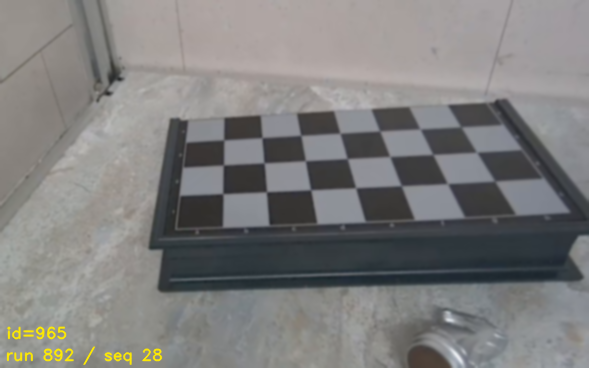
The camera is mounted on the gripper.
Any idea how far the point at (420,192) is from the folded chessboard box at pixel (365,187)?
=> 3.2 cm.
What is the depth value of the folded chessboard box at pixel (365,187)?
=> 30.7 cm.
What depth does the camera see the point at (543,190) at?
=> 31.0 cm.
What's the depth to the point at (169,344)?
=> 26.4 cm.
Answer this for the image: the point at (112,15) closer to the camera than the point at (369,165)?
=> No.
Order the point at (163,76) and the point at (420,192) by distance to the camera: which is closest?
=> The point at (420,192).
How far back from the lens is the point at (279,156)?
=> 32.7 cm.
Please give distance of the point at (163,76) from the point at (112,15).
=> 9.8 cm.
